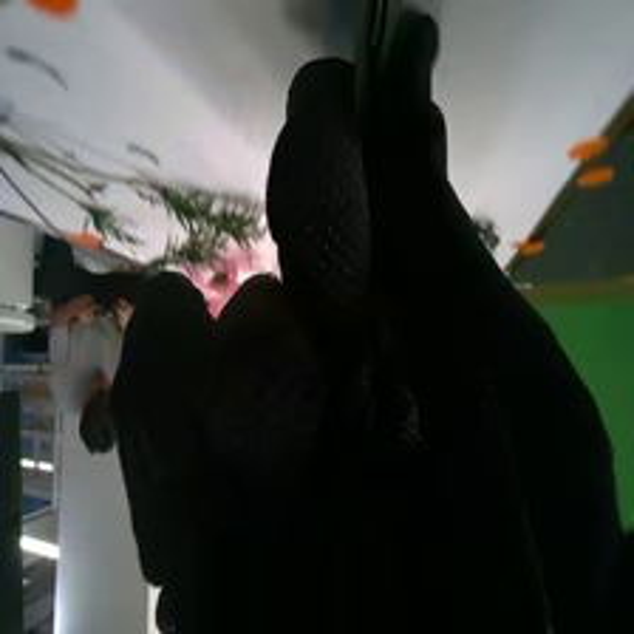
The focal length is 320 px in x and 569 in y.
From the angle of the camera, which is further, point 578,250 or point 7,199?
point 578,250

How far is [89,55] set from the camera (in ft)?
0.33

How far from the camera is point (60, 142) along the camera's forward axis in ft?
0.46

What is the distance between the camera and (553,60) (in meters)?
0.10

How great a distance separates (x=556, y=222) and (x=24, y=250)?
2.35 m

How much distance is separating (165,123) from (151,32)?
0.118 feet

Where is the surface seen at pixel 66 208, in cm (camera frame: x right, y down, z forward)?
(-15.3, -3.6, 19.0)

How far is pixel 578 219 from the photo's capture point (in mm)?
204

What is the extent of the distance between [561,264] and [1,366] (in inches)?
201.02

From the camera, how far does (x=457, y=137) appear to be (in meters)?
0.13

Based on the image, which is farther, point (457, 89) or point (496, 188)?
point (496, 188)

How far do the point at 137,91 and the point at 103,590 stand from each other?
3.21 meters

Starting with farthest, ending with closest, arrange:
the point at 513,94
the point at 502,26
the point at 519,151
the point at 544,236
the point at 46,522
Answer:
1. the point at 46,522
2. the point at 544,236
3. the point at 519,151
4. the point at 513,94
5. the point at 502,26

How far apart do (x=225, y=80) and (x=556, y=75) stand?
111 mm

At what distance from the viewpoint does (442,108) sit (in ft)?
0.39

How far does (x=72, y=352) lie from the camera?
5.802 feet

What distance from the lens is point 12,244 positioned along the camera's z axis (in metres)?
1.69

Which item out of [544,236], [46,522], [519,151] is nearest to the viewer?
[519,151]

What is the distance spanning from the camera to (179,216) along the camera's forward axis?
200 mm

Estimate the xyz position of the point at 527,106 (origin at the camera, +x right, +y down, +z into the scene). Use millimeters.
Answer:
(77, -44, 118)

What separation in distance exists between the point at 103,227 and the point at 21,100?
0.10 meters

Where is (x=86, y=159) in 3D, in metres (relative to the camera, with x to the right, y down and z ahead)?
(-0.111, -0.041, 0.150)

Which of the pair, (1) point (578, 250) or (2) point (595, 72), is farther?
(1) point (578, 250)
